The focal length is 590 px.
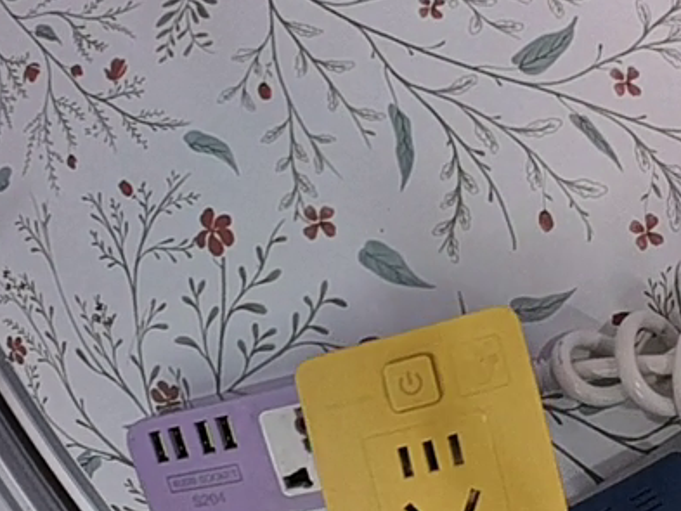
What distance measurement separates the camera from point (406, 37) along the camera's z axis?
23.6 cm

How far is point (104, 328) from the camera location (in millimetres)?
260

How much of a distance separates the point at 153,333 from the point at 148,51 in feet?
0.434

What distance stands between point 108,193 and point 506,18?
19.4 cm

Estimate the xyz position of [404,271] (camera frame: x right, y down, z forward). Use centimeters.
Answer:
(2.5, 0.6, 23.3)

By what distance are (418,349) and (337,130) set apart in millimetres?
124

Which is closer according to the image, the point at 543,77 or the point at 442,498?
the point at 442,498

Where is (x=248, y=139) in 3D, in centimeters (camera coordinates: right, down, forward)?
(-3.9, -5.0, 24.8)

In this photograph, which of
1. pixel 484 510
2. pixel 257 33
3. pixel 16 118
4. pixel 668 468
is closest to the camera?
pixel 484 510

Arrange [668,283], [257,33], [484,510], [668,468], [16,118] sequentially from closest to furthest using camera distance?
[484,510] < [668,468] < [668,283] < [257,33] < [16,118]

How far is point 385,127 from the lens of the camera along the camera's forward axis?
0.236 metres

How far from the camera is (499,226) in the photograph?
0.740ft

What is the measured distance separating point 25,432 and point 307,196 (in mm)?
196

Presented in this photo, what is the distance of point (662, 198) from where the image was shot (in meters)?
0.212

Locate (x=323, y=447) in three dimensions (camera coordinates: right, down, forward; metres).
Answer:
(-0.005, 0.049, 0.146)

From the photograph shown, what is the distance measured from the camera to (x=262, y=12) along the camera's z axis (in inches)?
9.82

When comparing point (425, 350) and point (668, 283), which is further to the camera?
point (668, 283)

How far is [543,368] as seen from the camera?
0.718 ft

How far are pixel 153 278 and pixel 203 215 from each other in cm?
3.7

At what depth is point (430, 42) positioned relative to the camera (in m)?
0.234

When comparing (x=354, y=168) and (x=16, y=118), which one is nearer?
(x=354, y=168)

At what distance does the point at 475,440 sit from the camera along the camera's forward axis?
0.447 ft

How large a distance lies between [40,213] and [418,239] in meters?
0.186
